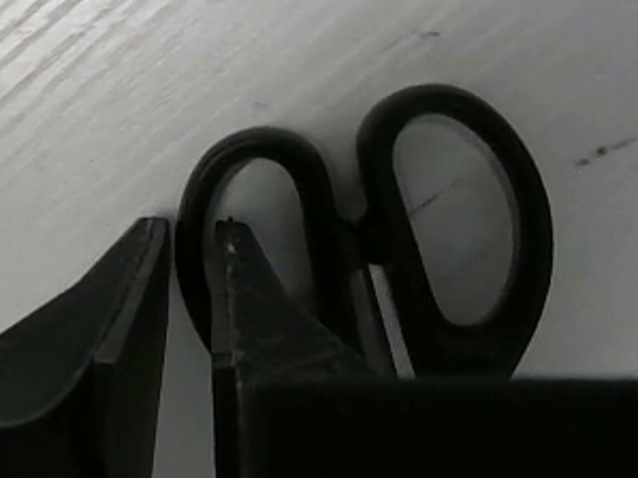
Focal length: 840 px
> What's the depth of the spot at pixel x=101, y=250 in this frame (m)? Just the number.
0.150
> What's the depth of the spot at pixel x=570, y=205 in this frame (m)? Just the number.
0.155
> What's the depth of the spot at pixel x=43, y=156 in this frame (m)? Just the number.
0.145
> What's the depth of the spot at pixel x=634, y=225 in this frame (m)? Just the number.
0.157
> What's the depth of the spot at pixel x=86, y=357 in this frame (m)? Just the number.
0.086
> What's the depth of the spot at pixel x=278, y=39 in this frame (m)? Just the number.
0.144
